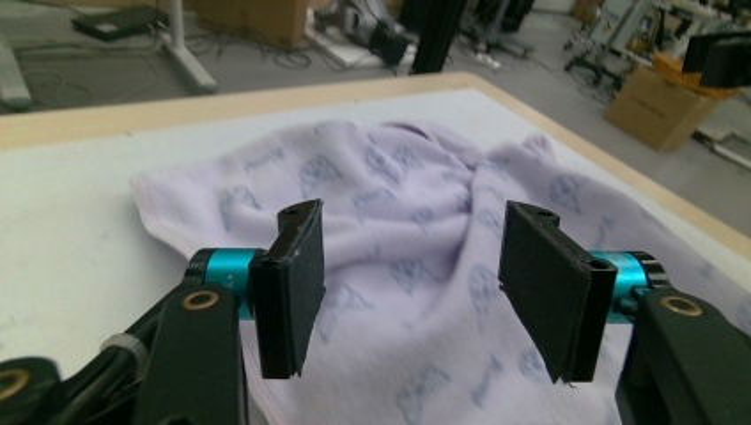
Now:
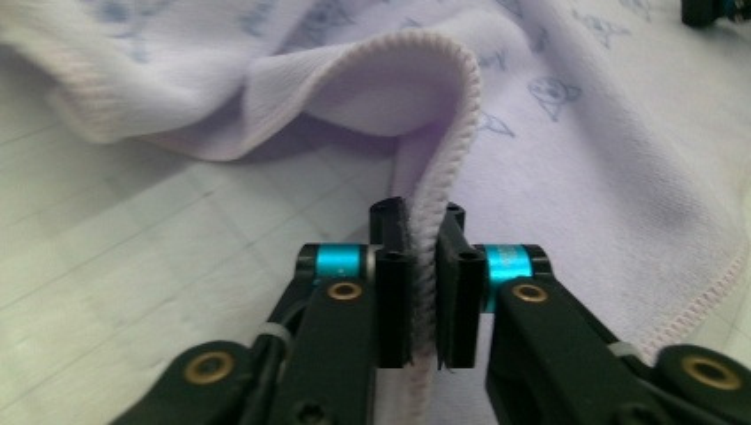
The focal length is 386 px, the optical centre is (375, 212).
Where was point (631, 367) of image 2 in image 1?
on the gripper
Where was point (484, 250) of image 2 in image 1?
on the gripper
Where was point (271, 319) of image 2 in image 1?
on the gripper
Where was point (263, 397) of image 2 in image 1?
on the gripper
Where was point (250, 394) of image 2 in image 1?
on the gripper
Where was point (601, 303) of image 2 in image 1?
out of view
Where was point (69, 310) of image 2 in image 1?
out of view
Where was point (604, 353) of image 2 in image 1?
on the gripper
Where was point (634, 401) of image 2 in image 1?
on the gripper
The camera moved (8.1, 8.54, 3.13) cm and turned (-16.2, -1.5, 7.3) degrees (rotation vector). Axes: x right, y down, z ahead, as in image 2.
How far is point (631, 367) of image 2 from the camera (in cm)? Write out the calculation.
Match in image 1: it moves with the camera, so can't triangulate
Estimated depth ≈ 5.9 cm
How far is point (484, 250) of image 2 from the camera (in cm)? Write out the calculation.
Match in image 1: it moves with the camera, so can't triangulate
Estimated depth ≈ 8.2 cm
